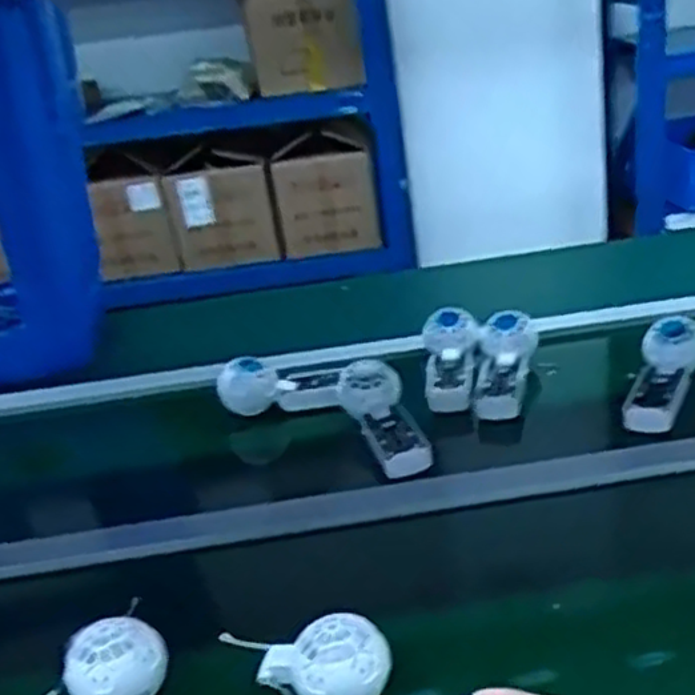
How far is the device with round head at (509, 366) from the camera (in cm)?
97.3
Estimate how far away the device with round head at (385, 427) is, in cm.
93.3
